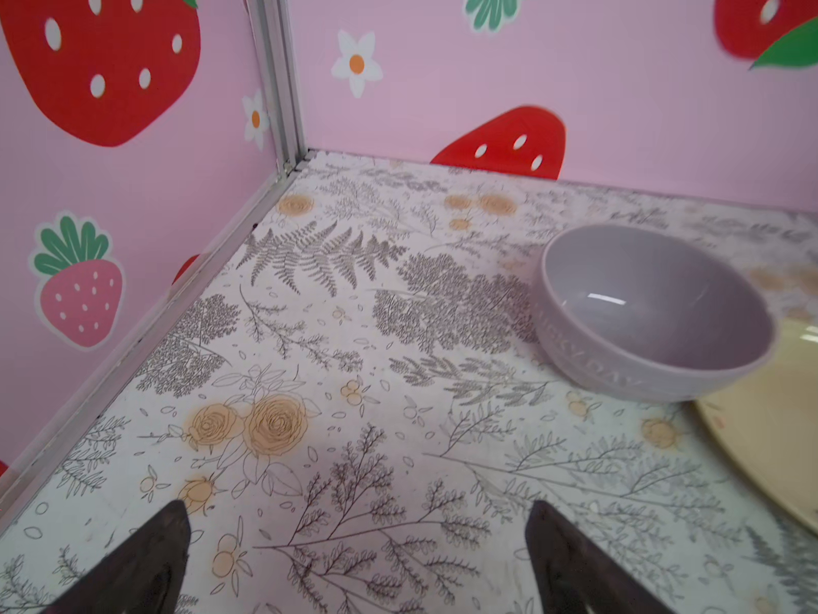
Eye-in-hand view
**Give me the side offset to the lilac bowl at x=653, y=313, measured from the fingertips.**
209 mm to the right

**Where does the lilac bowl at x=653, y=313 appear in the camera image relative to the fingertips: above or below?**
above

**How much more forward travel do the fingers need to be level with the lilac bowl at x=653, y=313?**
~159 mm

